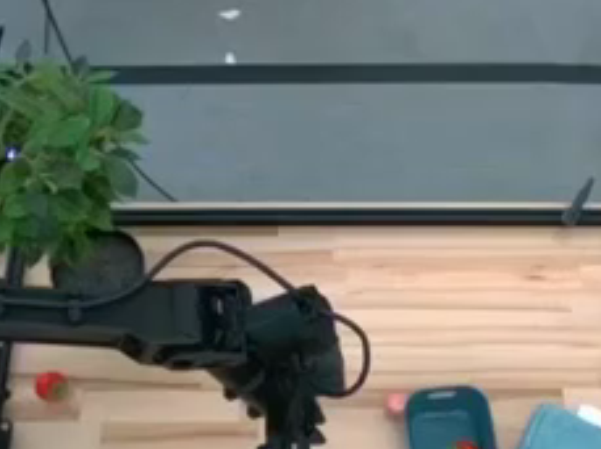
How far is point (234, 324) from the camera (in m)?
0.745
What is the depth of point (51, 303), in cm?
69.1
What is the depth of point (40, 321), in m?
0.681
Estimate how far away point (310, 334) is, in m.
0.741
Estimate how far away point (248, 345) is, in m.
0.746
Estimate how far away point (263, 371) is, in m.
0.806
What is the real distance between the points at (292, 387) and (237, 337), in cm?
10.2
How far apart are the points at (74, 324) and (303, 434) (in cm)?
24.9
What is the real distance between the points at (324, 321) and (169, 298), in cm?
14.3
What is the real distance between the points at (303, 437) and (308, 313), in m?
0.136
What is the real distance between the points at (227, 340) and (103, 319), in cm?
10.9
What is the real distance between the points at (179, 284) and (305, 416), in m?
0.206
